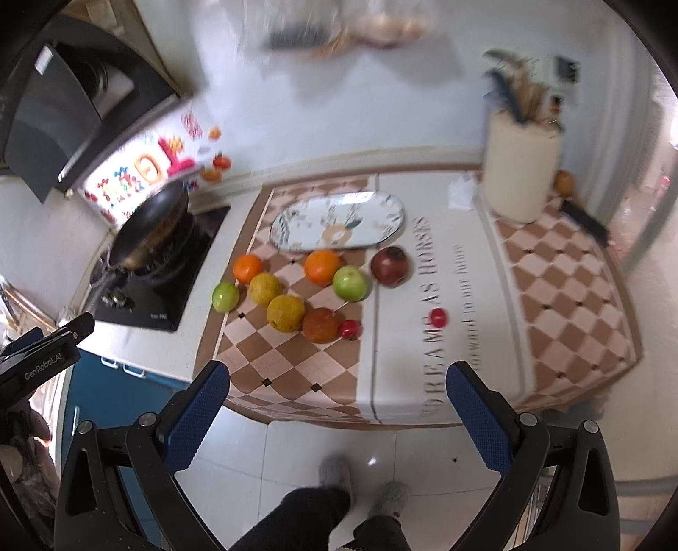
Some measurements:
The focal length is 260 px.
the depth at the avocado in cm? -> avocado not found
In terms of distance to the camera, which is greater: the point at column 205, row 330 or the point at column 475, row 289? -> the point at column 205, row 330
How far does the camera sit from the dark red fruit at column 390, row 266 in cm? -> ~39.7 cm
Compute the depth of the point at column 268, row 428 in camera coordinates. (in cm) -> ~109.2 cm
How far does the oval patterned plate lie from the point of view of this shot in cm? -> ~54.3 cm
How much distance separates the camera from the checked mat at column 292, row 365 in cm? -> ~40.1 cm
